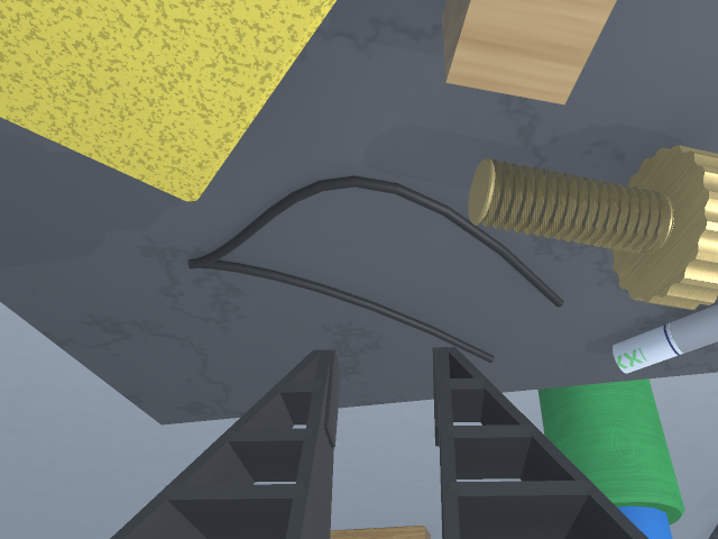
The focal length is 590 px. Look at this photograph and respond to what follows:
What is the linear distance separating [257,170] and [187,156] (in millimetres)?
46

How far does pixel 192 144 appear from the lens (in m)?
0.15

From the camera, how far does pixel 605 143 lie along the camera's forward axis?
18.1 centimetres

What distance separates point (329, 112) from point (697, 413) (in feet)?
6.62

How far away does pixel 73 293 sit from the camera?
0.26 meters

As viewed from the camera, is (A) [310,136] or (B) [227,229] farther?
(B) [227,229]

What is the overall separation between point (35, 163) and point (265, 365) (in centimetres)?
14.3

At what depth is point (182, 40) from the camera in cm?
13.0

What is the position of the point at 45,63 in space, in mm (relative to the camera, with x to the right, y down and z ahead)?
(-69, -45, 137)

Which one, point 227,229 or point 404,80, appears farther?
point 227,229

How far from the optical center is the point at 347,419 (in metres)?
1.95

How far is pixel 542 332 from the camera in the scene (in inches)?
10.54

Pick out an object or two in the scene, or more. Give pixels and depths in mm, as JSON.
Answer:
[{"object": "bolt", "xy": [659, 226], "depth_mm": 165}, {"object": "battery", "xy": [674, 338], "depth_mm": 247}, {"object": "cube", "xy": [521, 44], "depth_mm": 127}]

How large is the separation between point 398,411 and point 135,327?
167.7 cm

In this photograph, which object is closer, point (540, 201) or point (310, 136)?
point (540, 201)

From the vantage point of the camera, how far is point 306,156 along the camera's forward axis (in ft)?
0.64

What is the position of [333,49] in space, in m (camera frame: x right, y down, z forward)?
(-0.007, -0.060, 0.163)

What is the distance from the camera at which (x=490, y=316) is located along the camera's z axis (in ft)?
0.85
